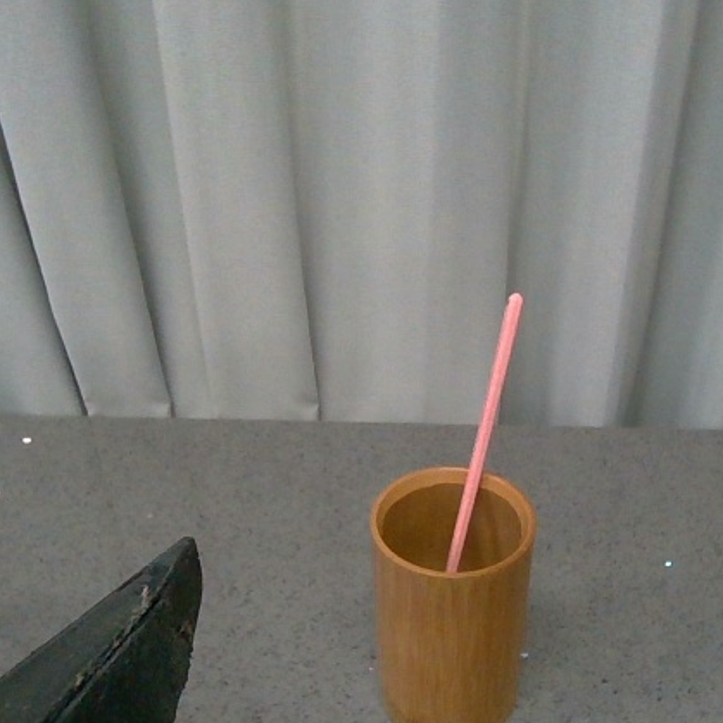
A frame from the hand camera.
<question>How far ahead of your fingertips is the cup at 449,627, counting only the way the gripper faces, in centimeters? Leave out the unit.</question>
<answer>15.1</answer>
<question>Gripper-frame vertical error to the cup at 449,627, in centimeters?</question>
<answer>18.4 down</answer>
